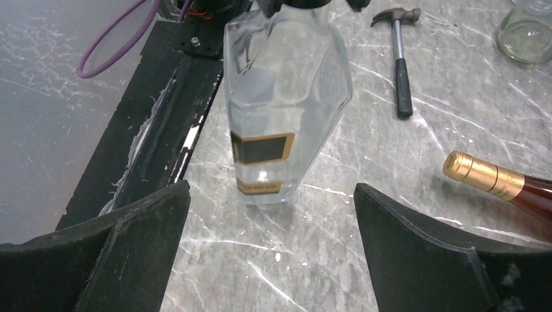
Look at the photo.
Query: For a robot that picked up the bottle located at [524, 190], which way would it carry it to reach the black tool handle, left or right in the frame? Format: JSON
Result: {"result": "left"}
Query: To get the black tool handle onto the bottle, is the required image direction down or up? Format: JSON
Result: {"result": "down"}
